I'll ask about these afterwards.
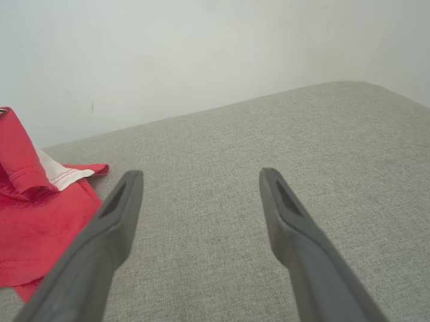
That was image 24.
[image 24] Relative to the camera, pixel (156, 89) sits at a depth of 576mm.
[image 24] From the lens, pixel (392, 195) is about 226mm away.
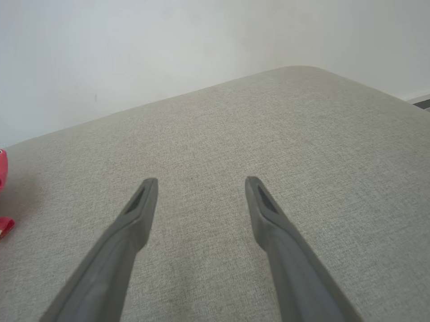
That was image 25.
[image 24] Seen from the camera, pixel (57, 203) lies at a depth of 225mm.
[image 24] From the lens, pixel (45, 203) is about 228mm away.
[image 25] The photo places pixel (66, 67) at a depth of 497mm.
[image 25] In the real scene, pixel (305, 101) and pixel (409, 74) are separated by 658mm, point to point.
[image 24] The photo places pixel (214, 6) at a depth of 523mm.
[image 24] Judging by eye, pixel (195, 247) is 210mm from the camera.
